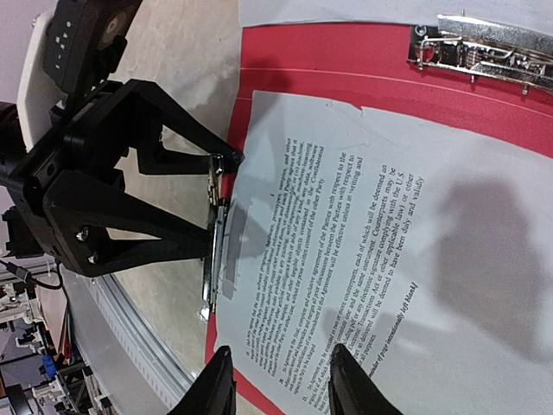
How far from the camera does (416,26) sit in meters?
0.111

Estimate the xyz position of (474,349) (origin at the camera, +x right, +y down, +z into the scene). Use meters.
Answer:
(0.092, 0.067, 0.105)

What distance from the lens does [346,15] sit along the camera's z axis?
0.133 meters

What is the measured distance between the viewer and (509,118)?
0.315 ft

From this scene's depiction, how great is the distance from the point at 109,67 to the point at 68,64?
0.025 metres

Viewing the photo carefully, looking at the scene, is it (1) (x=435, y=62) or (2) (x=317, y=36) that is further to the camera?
(2) (x=317, y=36)

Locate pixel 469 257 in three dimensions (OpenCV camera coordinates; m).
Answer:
(0.081, 0.021, 0.105)

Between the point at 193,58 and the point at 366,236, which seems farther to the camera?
the point at 193,58

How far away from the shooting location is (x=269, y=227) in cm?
17.2

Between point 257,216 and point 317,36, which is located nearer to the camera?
point 317,36

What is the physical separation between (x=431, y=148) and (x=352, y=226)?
0.052 metres

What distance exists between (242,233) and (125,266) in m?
0.076

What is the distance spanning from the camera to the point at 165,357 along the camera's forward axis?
0.299 m

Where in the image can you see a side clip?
(214, 251)

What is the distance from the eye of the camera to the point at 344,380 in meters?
0.069

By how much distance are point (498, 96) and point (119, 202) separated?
17.2 centimetres

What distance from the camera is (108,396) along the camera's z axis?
22.44 inches

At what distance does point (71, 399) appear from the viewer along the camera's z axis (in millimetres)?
2158
